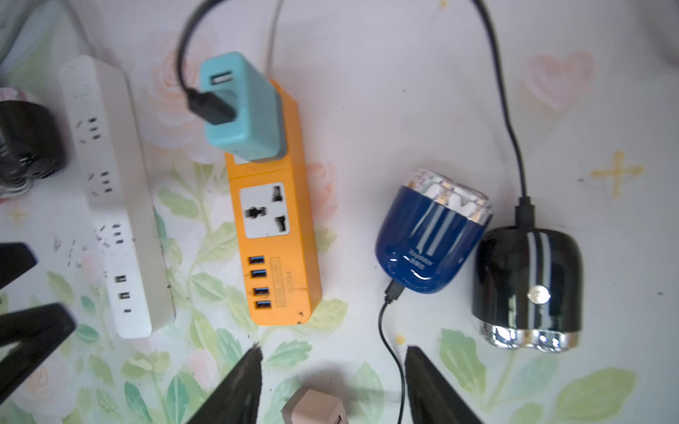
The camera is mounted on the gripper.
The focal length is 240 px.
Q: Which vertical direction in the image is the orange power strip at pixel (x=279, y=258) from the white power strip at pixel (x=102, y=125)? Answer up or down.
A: Down.
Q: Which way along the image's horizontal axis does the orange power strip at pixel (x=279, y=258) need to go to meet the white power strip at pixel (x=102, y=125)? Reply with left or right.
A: Left.
